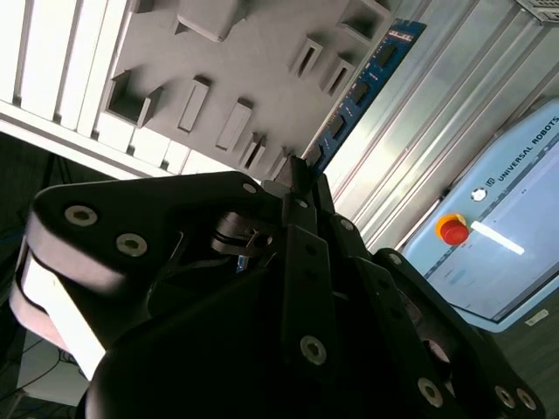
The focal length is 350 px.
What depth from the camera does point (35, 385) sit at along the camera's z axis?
5.388 feet

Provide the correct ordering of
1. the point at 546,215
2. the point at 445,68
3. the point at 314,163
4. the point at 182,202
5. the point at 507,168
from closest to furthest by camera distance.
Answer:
the point at 182,202, the point at 314,163, the point at 445,68, the point at 507,168, the point at 546,215

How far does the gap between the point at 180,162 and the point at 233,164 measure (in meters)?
0.062

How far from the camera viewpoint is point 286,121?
366 mm

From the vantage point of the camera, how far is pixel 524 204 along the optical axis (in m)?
0.402

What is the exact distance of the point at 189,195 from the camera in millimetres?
98

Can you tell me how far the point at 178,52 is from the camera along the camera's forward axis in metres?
0.327

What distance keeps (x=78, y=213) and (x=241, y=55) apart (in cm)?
29.5

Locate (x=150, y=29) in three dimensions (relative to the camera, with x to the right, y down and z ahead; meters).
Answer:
(-0.118, -0.164, 0.316)

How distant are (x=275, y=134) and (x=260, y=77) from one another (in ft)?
0.202

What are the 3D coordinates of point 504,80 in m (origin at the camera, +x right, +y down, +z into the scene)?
(0.234, -0.131, 0.354)

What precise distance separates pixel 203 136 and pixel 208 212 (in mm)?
286

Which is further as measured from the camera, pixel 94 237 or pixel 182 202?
pixel 182 202

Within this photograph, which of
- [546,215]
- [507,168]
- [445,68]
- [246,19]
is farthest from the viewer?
[546,215]

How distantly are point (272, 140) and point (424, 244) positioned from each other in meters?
0.226

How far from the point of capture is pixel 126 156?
391 mm

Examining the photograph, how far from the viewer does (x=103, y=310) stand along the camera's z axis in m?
0.070

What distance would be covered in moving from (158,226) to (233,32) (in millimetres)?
290

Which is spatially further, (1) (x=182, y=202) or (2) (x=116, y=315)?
(1) (x=182, y=202)

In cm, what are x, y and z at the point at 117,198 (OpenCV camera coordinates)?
(-3.9, -0.2, 8.3)

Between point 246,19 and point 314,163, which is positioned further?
point 246,19

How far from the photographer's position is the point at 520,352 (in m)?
1.999

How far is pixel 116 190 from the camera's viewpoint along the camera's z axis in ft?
0.280
